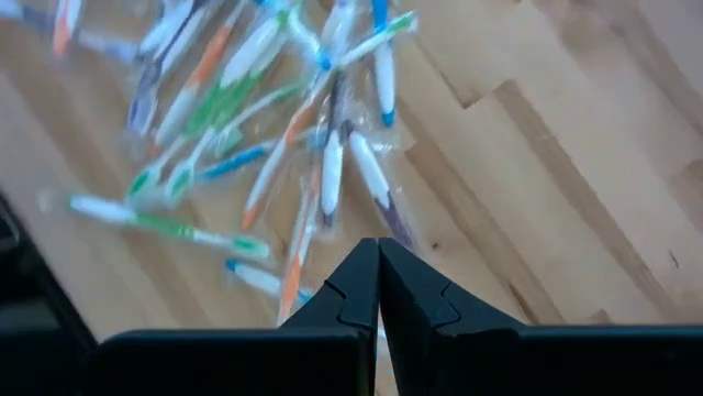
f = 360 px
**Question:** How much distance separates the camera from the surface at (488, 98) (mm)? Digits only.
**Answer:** 273

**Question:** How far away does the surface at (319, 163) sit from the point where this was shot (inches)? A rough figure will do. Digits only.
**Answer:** 11

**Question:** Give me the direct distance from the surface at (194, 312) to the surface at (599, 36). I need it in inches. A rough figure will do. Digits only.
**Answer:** 15

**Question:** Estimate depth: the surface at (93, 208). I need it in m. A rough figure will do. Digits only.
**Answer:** 0.30

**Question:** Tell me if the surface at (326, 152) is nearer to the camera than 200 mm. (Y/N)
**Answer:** N

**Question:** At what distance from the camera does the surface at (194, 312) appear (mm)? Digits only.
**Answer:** 295

